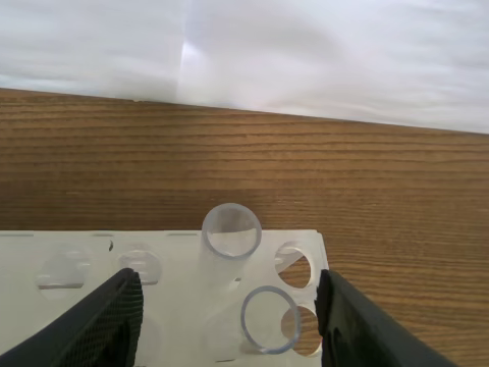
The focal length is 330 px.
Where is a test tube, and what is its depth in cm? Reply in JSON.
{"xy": [230, 224], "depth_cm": 13.5}
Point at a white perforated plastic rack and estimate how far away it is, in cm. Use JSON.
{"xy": [8, 278], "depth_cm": 11.1}
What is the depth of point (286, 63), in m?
0.244
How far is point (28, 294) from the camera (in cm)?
11.1
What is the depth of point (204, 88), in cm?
26.1
